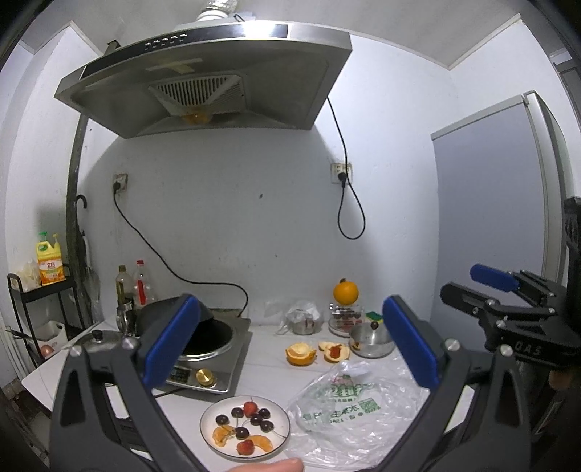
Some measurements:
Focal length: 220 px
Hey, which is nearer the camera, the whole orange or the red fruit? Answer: The red fruit.
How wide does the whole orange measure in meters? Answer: About 0.100 metres.
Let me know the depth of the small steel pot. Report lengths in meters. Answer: About 0.614 metres.
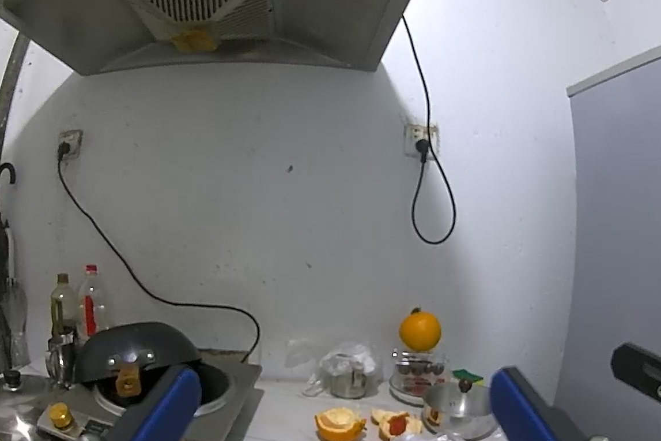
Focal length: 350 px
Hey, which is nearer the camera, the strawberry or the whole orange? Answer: The strawberry.
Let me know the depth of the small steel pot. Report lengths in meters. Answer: About 0.604 metres.
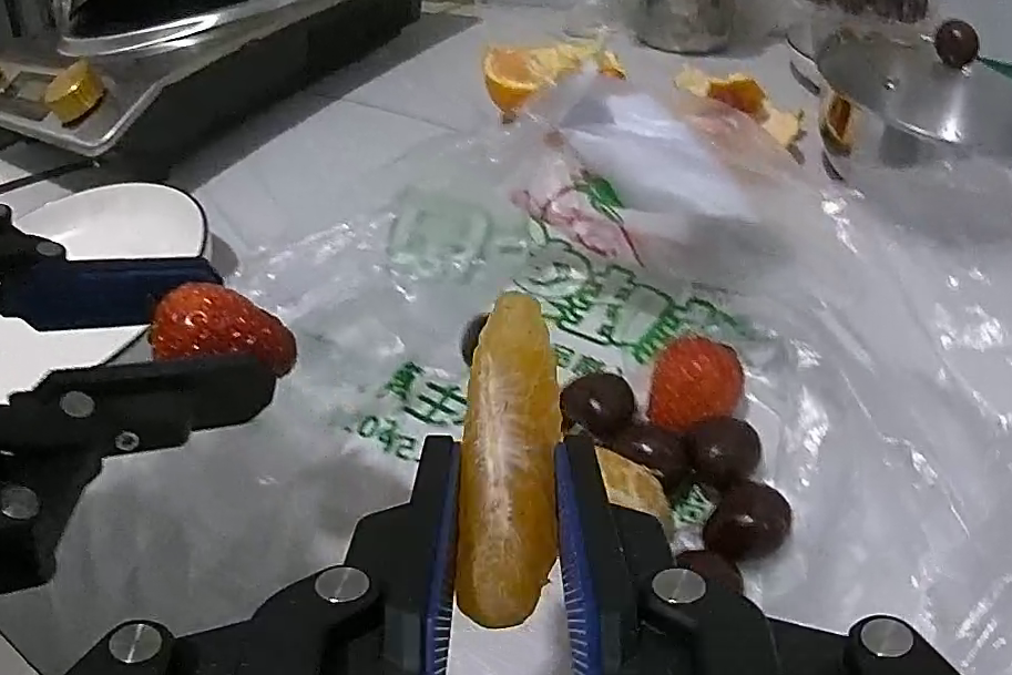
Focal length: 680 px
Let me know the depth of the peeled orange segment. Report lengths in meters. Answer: About 0.112 metres.
